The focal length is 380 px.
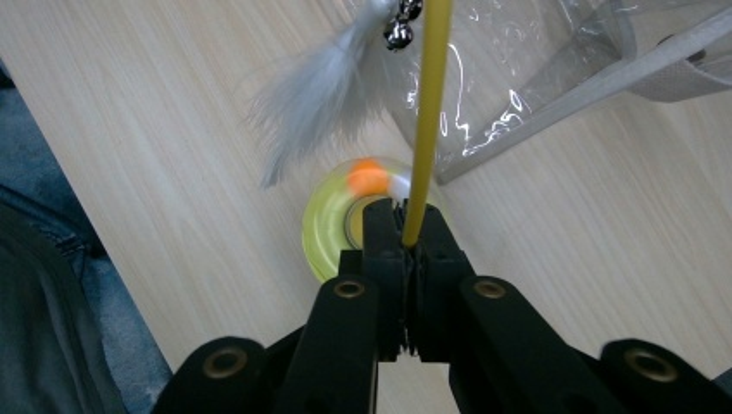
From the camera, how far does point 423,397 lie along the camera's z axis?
0.306 meters

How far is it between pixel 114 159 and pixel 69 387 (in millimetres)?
190

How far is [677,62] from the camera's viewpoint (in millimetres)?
168

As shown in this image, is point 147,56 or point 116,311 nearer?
point 147,56

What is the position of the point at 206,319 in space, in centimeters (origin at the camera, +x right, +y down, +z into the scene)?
(-12.9, 9.2, 30.3)

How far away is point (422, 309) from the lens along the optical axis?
8.0cm

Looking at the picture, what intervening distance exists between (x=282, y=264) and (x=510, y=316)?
0.263 m

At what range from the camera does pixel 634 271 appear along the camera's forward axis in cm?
32.1

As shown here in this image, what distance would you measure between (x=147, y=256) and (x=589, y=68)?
411 millimetres

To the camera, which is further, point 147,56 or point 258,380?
point 147,56

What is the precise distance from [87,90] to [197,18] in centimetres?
11.0

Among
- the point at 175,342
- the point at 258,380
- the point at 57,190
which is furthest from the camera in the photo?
the point at 57,190

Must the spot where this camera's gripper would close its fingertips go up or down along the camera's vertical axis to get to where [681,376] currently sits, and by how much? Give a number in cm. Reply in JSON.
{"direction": "down", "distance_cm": 1.8}

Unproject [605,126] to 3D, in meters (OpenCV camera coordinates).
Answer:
(0.211, -0.070, 0.328)

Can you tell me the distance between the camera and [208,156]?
311 mm

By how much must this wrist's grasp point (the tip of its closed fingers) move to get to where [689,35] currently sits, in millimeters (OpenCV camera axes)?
(128, -79, 46)

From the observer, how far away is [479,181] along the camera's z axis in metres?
0.319

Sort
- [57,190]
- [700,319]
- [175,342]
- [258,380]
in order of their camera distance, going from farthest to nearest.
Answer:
[57,190]
[700,319]
[175,342]
[258,380]

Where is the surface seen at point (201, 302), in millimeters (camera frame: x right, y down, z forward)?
(-133, 78, 303)

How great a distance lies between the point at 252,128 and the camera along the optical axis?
1.032 ft

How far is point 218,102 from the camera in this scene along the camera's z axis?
1.032ft

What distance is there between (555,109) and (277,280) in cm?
23.3

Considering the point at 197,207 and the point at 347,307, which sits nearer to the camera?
the point at 347,307

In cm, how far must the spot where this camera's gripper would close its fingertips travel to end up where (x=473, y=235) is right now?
22.1

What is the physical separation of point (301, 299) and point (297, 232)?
0.181 feet

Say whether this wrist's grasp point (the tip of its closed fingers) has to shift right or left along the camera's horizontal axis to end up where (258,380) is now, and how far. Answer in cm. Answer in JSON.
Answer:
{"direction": "left", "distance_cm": 2.4}

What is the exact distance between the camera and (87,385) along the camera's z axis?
31.2 cm
